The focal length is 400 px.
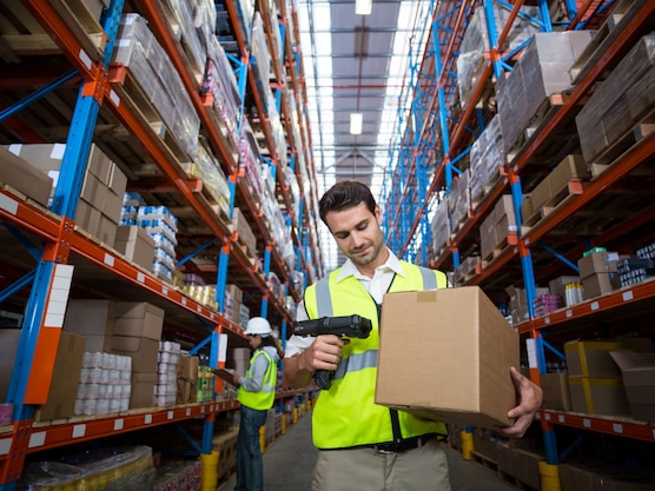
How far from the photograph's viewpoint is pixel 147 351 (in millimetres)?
3099

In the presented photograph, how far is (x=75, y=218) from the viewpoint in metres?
2.36

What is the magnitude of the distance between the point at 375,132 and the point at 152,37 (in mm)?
16876

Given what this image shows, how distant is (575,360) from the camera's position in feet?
12.7

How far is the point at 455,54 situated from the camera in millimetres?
11388

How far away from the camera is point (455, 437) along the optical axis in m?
7.80

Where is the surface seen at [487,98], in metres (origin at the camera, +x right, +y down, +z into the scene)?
(2.66, -2.46, 6.74)

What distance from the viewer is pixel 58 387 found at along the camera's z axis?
2042mm

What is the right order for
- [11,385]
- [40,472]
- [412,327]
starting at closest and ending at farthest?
[412,327] < [11,385] < [40,472]

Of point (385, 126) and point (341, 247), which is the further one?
point (385, 126)

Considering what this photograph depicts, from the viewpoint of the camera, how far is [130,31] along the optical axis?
2.71 m

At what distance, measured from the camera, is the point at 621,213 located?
4.50 meters

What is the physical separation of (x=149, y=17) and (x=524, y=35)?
5.44 meters

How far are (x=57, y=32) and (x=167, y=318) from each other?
148 inches

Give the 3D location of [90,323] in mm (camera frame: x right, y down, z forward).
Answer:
(-1732, 567, 2851)

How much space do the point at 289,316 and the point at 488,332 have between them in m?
10.5

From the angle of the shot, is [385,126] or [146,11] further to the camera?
[385,126]

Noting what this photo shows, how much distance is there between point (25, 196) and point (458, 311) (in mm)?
1948

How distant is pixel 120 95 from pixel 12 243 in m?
1.17

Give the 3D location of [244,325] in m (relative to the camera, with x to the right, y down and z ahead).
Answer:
(-1.39, 1.33, 6.59)

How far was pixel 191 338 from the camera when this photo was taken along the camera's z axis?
7.98m

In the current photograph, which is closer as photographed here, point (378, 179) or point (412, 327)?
point (412, 327)

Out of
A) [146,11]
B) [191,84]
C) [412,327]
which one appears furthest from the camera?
[191,84]
